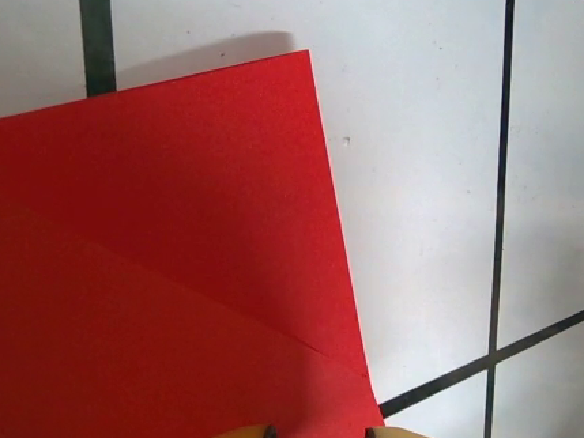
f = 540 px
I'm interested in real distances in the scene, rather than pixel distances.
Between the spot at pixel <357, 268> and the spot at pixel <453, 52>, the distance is 5.3 cm.
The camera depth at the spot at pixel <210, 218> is 8.0 cm.
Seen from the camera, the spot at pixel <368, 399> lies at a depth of 10.6 cm.
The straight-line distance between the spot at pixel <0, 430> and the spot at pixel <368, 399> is 6.6 cm.
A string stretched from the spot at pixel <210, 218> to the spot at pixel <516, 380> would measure 11.6 cm.
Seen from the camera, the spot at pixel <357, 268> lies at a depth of 10.5 cm.
